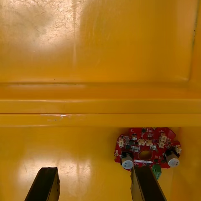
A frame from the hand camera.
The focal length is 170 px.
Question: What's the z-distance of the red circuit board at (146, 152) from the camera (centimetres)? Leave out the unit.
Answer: 24.6

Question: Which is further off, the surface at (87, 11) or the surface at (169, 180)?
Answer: surface at (169, 180)

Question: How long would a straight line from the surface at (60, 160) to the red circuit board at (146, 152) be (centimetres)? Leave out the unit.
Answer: 13.1

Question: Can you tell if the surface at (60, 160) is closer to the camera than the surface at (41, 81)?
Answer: No.

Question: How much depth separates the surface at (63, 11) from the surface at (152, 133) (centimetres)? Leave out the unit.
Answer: 3.4

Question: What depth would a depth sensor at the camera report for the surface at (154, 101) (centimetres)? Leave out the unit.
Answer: 16.3

